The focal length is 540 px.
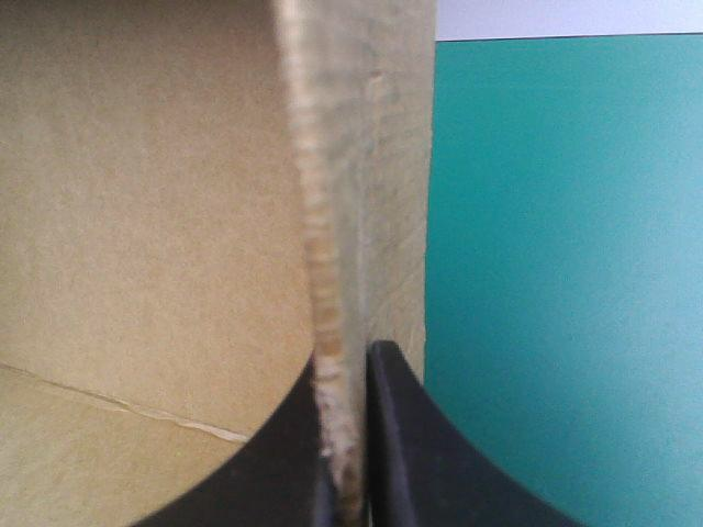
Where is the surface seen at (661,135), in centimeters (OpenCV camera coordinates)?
(21.1, -6.9, 37.1)

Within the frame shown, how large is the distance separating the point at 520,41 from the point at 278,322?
0.389m

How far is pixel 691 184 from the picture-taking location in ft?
1.137

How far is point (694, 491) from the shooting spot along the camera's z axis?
279mm

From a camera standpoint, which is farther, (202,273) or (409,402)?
(202,273)

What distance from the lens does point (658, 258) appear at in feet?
1.104

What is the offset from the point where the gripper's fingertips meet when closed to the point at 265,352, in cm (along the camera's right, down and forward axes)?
(-3.0, 0.7, 6.3)

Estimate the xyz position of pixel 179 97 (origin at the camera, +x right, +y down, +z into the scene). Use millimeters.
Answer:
(-54, -44, 172)

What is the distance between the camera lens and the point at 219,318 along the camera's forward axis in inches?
7.41

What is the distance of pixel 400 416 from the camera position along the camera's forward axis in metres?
0.087

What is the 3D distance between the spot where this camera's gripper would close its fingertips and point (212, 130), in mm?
93

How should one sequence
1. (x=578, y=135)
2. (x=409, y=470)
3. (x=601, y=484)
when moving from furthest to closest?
(x=578, y=135), (x=601, y=484), (x=409, y=470)

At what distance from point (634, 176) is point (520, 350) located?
0.141 metres

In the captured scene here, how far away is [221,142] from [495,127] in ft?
1.047

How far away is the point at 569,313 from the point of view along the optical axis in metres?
0.348

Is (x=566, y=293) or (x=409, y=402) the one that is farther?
(x=566, y=293)

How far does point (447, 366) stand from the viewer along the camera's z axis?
37.2 cm

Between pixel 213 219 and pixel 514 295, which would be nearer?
pixel 213 219

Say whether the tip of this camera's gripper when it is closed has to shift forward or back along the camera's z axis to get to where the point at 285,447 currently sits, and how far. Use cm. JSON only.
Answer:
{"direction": "back", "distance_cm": 4.5}

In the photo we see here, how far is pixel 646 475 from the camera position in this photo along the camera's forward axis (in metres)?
0.293

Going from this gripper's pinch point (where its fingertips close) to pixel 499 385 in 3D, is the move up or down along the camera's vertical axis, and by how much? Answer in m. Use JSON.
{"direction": "down", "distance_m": 0.063}

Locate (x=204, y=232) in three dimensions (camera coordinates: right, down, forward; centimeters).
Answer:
(-4.9, -0.2, 18.2)

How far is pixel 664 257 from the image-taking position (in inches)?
13.20

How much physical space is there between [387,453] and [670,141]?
0.368 m

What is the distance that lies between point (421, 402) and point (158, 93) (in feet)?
0.434

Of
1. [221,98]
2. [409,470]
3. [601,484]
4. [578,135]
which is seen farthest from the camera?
[578,135]
